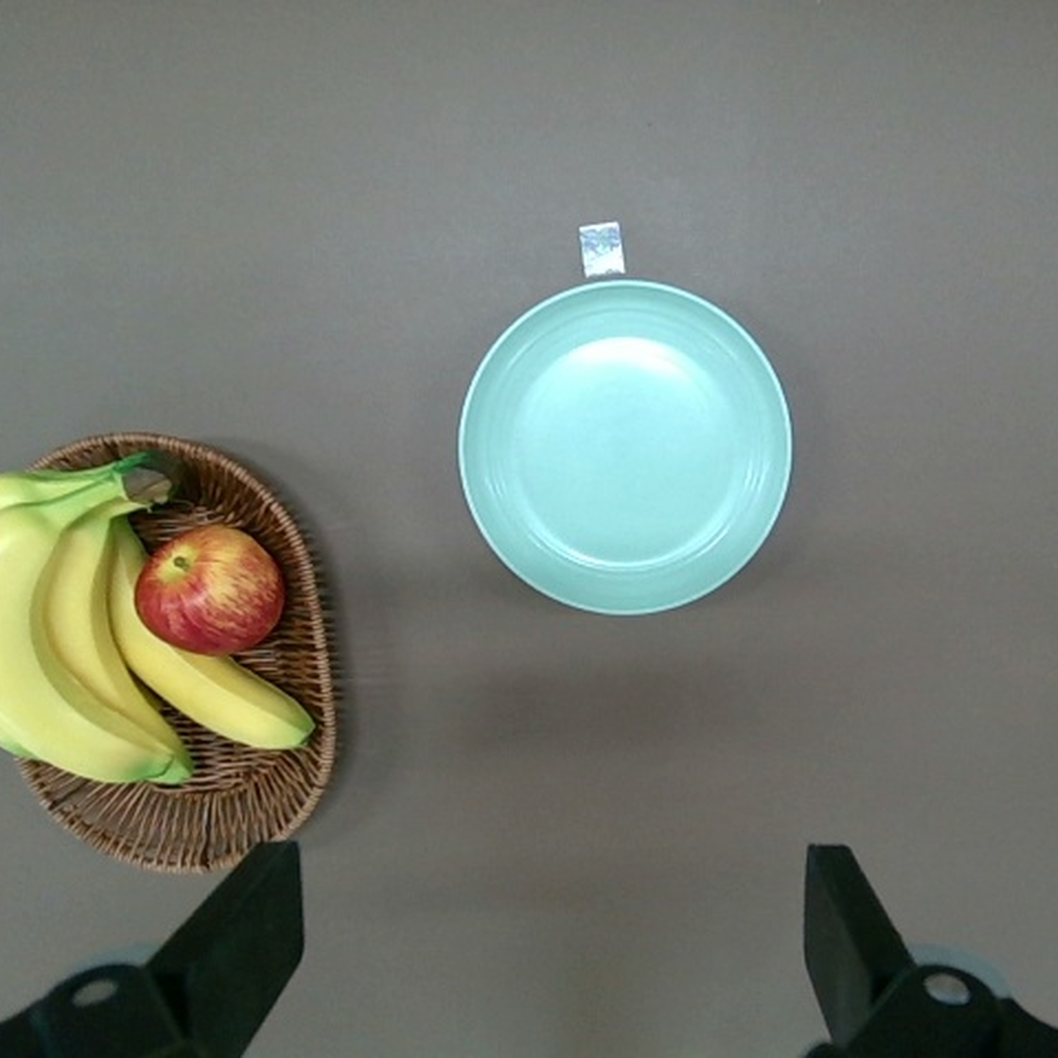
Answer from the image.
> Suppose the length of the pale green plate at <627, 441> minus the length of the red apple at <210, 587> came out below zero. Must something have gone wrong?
yes
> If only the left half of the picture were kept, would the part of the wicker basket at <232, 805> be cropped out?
no
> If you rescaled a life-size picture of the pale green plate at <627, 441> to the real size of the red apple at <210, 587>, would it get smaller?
yes
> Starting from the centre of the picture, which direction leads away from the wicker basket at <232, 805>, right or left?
right
